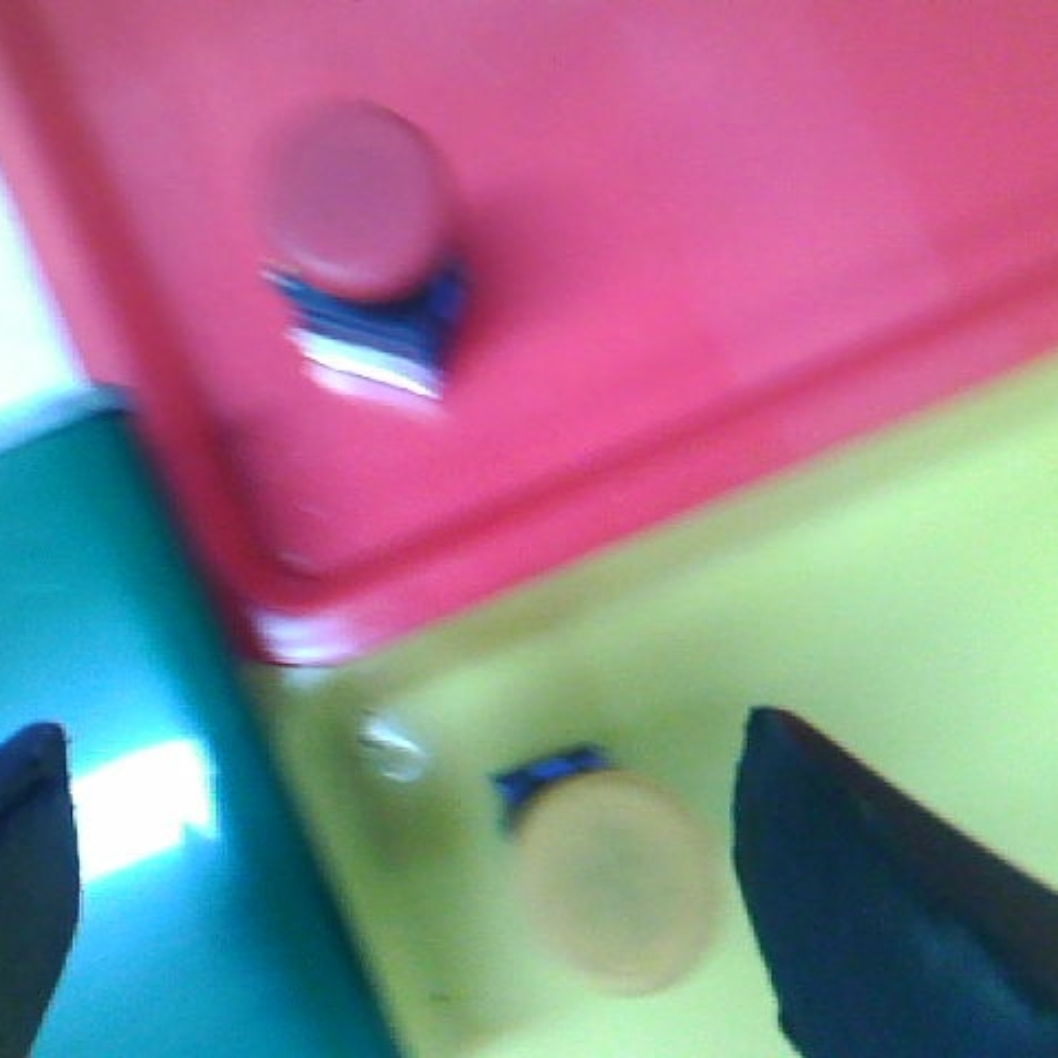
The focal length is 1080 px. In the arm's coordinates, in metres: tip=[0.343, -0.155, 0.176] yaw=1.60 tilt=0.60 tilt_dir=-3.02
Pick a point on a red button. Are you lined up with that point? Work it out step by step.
Red button: pixel (360, 188)
Where the gripper would land if it went straight down: (464, 783)
Gap right in the picture ~ -0.015 m
Gap up in the picture ~ 0.114 m
Picture right, in the arm's axes = (cos(yaw), sin(yaw)) = (cos(1.60), sin(1.60)) = (-0.029, 1.000)
Picture up, in the arm's axes = (-sin(yaw), cos(yaw)) = (-1.000, -0.029)
Move = gap right * picture right + gap up * picture up = -0.015 * (-0.029, 1.000) + 0.114 * (-1.000, -0.029) = (-0.114, -0.018) m
New position = tip + move = (0.343, -0.155) + (-0.114, -0.018) = (0.229, -0.173) m
Length of the move = sqrt((-0.114)**2 + (-0.018)**2) = 0.115 m
Lined up (within 0.02 m)? 0.115 >= 0.02, so no
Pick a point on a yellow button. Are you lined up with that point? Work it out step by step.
Yellow button: pixel (616, 865)
Where the gripper would land if it went straight down: (464, 783)
Gap right in the picture ~ 0.029 m
Gap up in the picture ~ -0.014 m
Picture right, in the arm's axes = (cos(yaw), sin(yaw)) = (cos(1.60), sin(1.60)) = (-0.029, 1.000)
Picture up, in the arm's axes = (-sin(yaw), cos(yaw)) = (-1.000, -0.029)
Move = gap right * picture right + gap up * picture up = 0.029 * (-0.029, 1.000) + (-0.014) * (-1.000, -0.029) = (0.013, 0.029) m
New position = tip + move = (0.343, -0.155) + (0.013, 0.029) = (0.356, -0.126) m
Length of the move = sqrt(0.013**2 + 0.029**2) = 0.032 m
Lined up (within 0.02 m)? 0.032 >= 0.02, so no
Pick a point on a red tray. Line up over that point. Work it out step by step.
Red tray: pixel (768, 225)
Where the gripper would land if it went straight down: (464, 783)
Gap right in the picture ~ 0.085 m
Gap up in the picture ~ 0.142 m
Picture right, in the arm's axes = (cos(yaw), sin(yaw)) = (cos(1.60), sin(1.60)) = (-0.029, 1.000)
Picture up, in the arm's axes = (-sin(yaw), cos(yaw)) = (-1.000, -0.029)
Move = gap right * picture right + gap up * picture up = 0.085 * (-0.029, 1.000) + 0.142 * (-1.000, -0.029) = (-0.144, 0.081) m
New position = tip + move = (0.343, -0.155) + (-0.144, 0.081) = (0.199, -0.074) m
Length of the move = sqrt((-0.144)**2 + 0.081**2) = 0.165 m
Already lined up (within 0.02 m)? 0.165 >= 0.02, so no
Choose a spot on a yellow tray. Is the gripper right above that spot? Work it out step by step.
Yellow tray: pixel (909, 594)
Where the gripper would land if it went straight down: (464, 783)
Gap right in the picture ~ 0.111 m
Gap up in the picture ~ 0.044 m
Picture right, in the arm's axes = (cos(yaw), sin(yaw)) = (cos(1.60), sin(1.60)) = (-0.029, 1.000)
Picture up, in the arm's axes = (-sin(yaw), cos(yaw)) = (-1.000, -0.029)
Move = gap right * picture right + gap up * picture up = 0.111 * (-0.029, 1.000) + 0.044 * (-1.000, -0.029) = (-0.047, 0.110) m
New position = tip + move = (0.343, -0.155) + (-0.047, 0.110) = (0.296, -0.045) m
Length of the move = sqrt((-0.047)**2 + 0.110**2) = 0.120 m
Lined up (within 0.02 m)? 0.120 >= 0.02, so no
